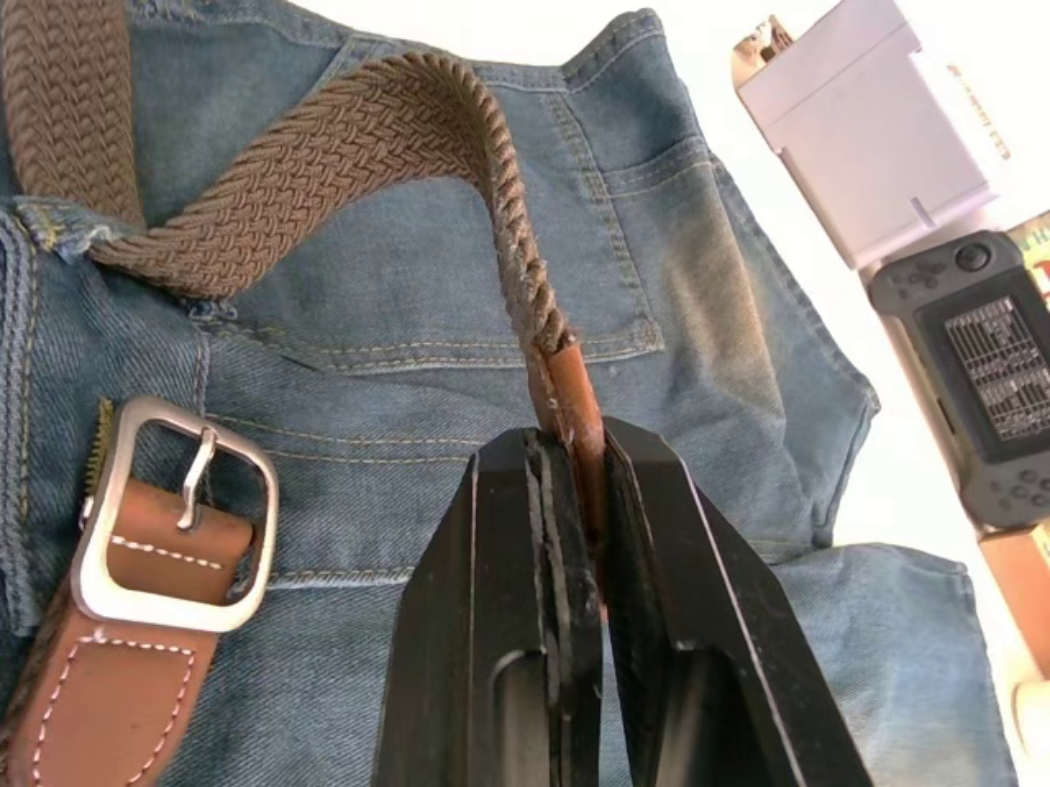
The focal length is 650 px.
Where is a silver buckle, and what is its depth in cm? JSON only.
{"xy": [100, 597], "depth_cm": 11.3}
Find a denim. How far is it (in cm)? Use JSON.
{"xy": [366, 361], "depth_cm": 20.6}
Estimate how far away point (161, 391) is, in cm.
14.2
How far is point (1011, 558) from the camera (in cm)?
48.0
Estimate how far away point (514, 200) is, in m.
0.10
